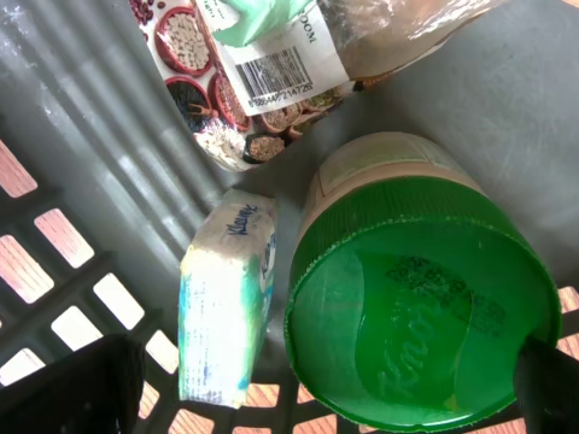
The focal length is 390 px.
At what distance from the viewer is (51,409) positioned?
7.2cm

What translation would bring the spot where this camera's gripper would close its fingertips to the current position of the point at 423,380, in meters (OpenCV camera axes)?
(0.027, 0.008, 0.003)

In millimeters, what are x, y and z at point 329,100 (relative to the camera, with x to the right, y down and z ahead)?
(14, -40, 133)

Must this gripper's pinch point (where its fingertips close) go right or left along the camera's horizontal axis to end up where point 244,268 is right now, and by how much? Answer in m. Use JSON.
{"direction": "left", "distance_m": 0.023}

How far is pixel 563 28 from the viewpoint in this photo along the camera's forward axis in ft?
0.423

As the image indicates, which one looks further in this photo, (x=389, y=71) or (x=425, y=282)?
(x=389, y=71)

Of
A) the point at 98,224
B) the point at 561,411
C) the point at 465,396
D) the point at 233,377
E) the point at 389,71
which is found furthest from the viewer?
the point at 98,224

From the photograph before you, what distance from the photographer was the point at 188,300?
0.142 meters

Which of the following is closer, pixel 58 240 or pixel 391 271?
pixel 391 271

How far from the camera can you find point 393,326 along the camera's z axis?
0.095 m

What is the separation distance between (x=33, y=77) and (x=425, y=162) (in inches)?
6.43

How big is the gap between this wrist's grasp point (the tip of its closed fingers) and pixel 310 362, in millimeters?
9

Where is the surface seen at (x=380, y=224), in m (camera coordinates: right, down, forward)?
(0.020, 0.002, 0.085)

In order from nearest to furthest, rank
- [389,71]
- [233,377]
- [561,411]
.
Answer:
[561,411] → [389,71] → [233,377]

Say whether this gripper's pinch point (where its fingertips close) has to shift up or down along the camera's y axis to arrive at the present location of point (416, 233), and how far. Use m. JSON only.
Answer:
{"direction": "up", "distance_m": 0.030}

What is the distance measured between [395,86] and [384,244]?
0.085 metres

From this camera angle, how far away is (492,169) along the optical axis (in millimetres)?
154

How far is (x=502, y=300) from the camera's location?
0.087 m

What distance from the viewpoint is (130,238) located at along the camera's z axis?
19.3 centimetres

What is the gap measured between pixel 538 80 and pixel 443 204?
0.091 meters

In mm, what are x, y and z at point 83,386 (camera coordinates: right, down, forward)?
(-40, 33, 80)

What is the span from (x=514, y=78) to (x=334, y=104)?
0.227 feet

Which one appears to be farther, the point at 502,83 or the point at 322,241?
the point at 502,83

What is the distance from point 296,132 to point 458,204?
0.080 metres

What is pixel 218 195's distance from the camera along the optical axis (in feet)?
0.601

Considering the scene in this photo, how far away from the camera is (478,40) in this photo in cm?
13.7

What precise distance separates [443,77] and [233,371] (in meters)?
0.139
